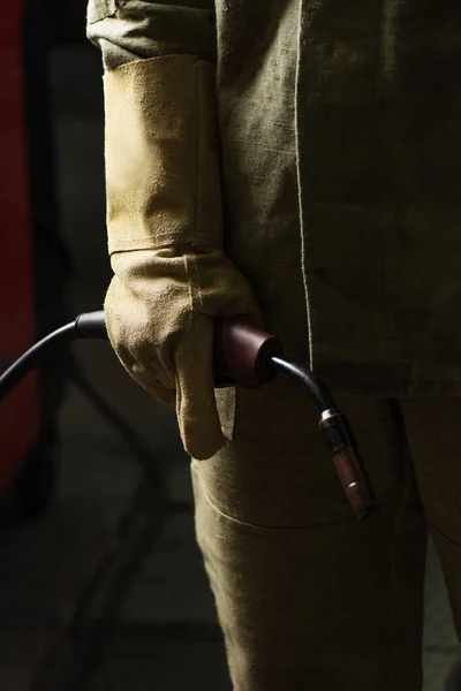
Operator: How far does the camera sit from the brown torch handle in cm? Answer in JSON.
Robot: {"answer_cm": 107.0}
Operator: What's the camera's distance to the glove finger seen at (198, 393) in cm? Answer in JSON.
Robot: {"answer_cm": 110.0}
Operator: i need the depth for the point at (405, 335)
Measure in cm. Answer in JSON.
Robot: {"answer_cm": 108.4}
Operator: Assess if the point at (406, 4) is at a larger distance from the camera than the point at (217, 507). Answer in JSON.
Robot: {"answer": false}
Operator: Quick one: depth of the leather glove in cm? Answer in JSON.
Robot: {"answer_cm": 111.3}
